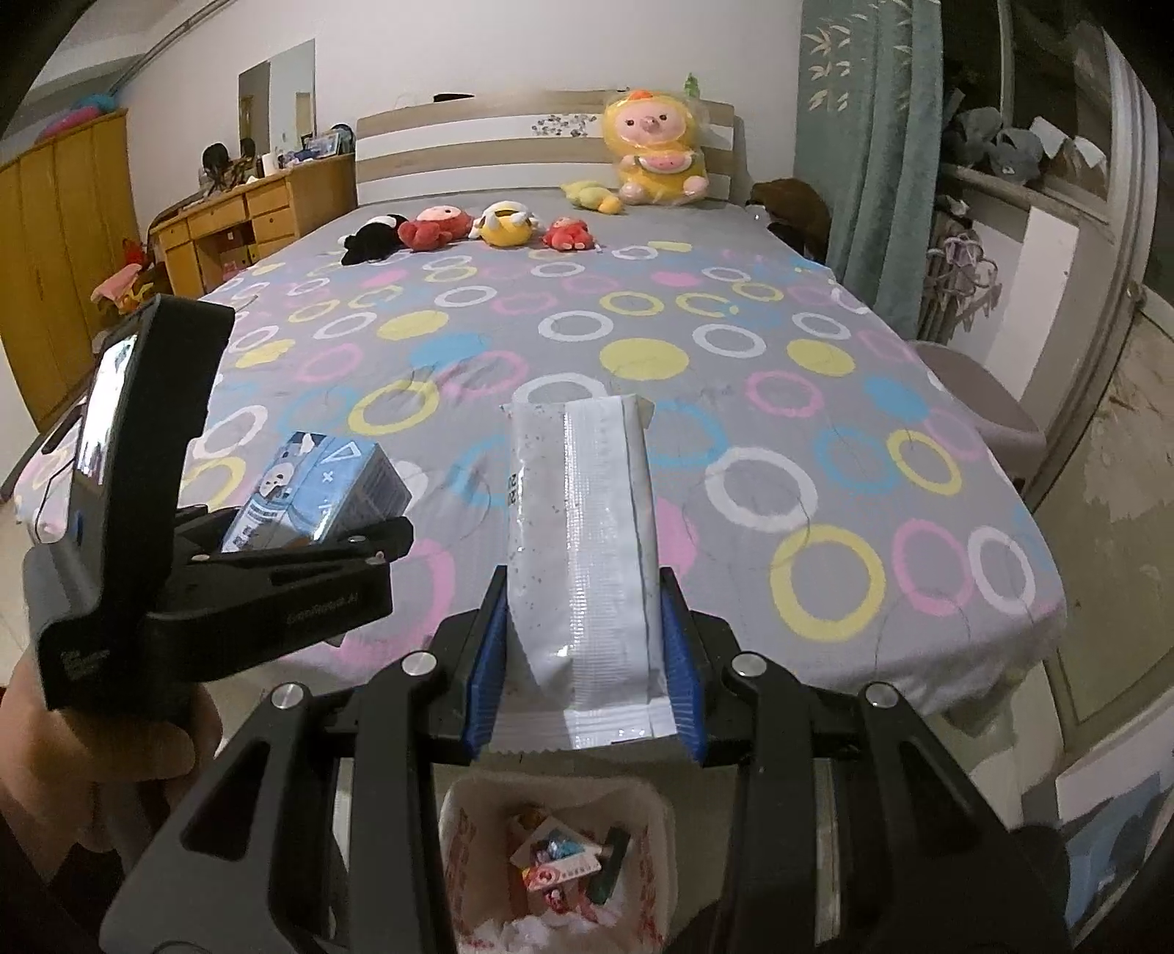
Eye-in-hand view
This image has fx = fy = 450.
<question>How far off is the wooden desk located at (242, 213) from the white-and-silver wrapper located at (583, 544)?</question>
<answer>238.6 centimetres or so.</answer>
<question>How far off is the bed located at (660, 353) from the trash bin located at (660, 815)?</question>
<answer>53.9 centimetres or so.</answer>
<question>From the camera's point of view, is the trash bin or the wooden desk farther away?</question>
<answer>That's the wooden desk.</answer>
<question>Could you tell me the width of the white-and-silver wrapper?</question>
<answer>My estimate is 3.6 centimetres.</answer>
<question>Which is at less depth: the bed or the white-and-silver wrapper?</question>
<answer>The nearer one is the white-and-silver wrapper.</answer>
